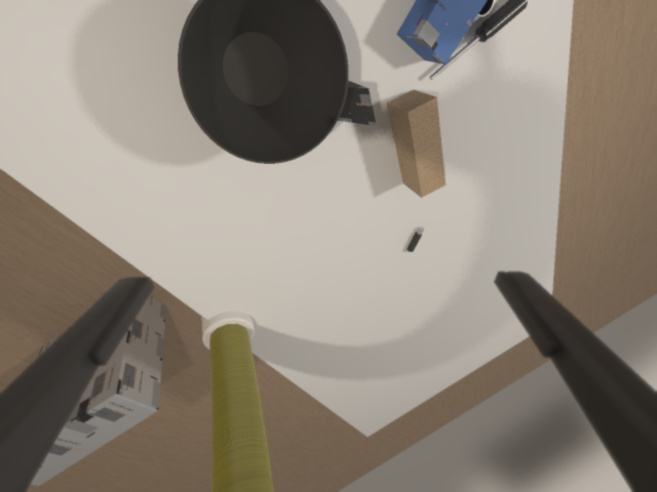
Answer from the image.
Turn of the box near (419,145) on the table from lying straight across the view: 70°
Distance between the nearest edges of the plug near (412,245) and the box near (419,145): 10.8 cm
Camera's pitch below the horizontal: 50°
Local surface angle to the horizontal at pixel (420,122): 0°
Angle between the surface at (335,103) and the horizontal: 75°
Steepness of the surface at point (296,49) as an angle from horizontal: 57°
